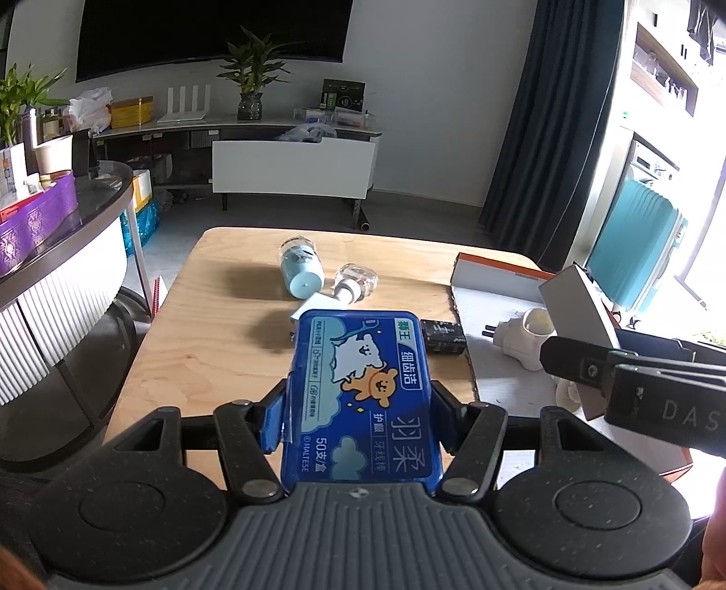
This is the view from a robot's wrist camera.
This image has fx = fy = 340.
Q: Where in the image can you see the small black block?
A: (x=443, y=336)
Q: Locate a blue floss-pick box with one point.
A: (x=363, y=390)
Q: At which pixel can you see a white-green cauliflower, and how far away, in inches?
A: white-green cauliflower not visible
